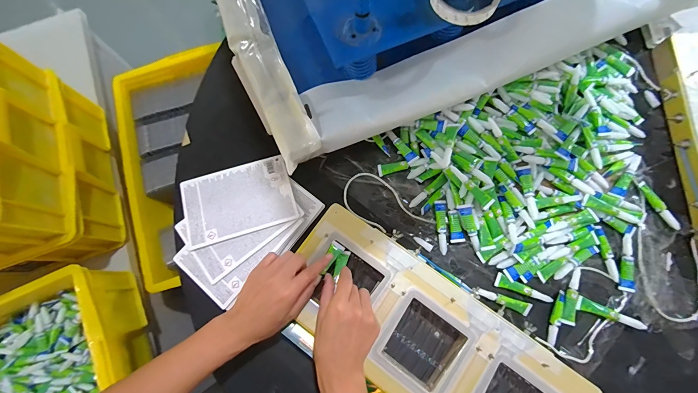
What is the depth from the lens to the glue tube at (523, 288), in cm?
45.3
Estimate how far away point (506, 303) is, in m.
0.442
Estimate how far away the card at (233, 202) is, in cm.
48.8
